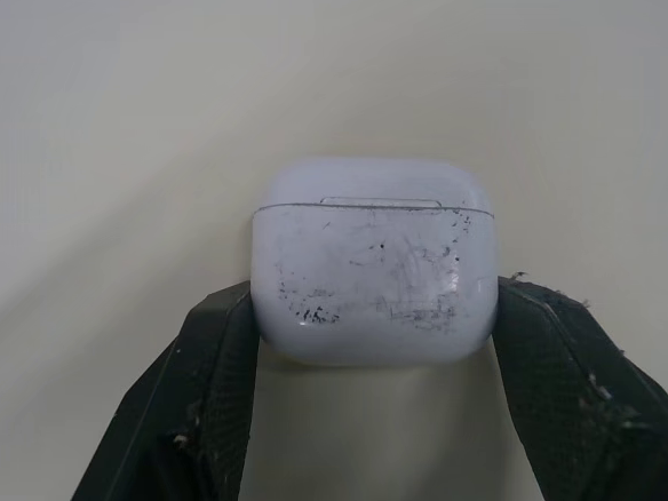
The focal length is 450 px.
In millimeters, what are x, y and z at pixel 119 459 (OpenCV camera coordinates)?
(-28, 27, 57)

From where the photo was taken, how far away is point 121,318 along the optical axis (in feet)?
0.344

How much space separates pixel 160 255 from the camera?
0.109m

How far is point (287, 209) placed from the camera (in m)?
0.087

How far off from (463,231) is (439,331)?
0.064 feet

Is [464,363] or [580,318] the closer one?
[580,318]

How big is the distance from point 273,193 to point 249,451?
0.053 metres

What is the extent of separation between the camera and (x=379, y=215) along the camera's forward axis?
0.085 meters

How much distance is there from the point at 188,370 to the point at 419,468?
0.179 feet

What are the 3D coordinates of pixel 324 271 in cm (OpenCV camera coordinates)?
(-0.2, 0.4, 8.3)

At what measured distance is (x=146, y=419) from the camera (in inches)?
2.41

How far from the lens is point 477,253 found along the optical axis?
0.280ft

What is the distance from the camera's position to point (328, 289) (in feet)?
0.270

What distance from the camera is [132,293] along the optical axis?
0.350 feet

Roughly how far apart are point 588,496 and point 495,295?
0.037m

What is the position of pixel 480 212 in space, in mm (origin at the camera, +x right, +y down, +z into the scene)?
(29, -7, 88)

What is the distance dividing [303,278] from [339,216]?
0.044ft

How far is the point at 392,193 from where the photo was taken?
3.46 inches

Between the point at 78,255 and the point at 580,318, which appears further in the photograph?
the point at 78,255
